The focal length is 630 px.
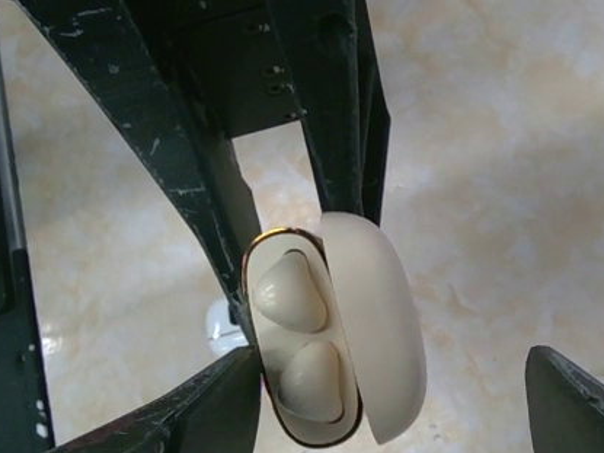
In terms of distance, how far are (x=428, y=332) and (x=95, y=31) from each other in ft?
1.025

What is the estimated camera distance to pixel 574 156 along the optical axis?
0.408 metres

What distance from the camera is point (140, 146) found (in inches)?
6.07

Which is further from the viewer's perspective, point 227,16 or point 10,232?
point 10,232

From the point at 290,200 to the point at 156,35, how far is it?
0.319 metres

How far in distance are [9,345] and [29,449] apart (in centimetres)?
8.1

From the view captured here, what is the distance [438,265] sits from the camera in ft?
1.370

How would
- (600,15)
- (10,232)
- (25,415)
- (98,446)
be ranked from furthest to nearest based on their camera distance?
(10,232), (25,415), (600,15), (98,446)

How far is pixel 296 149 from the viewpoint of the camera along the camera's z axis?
1.586ft

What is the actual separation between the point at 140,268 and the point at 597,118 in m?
0.349

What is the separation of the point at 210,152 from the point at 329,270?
48 mm

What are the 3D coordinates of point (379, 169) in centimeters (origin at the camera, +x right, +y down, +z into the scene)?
(2.4, -1.7, 19.5)

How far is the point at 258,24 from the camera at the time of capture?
6.72 inches

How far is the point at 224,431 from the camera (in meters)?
0.118

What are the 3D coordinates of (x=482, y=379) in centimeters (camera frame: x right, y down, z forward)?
(11.5, 9.7, 38.4)

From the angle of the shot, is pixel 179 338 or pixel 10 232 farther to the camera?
pixel 10 232

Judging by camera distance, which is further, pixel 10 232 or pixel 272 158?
pixel 10 232

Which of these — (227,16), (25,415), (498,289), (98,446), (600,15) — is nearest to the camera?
(98,446)

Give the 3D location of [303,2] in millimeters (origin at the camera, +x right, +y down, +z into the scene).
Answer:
(1, -48, 139)

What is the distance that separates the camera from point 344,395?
0.140 meters

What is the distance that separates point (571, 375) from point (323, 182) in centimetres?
7.3

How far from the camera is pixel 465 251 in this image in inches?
16.32

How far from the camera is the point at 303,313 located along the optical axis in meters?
0.141
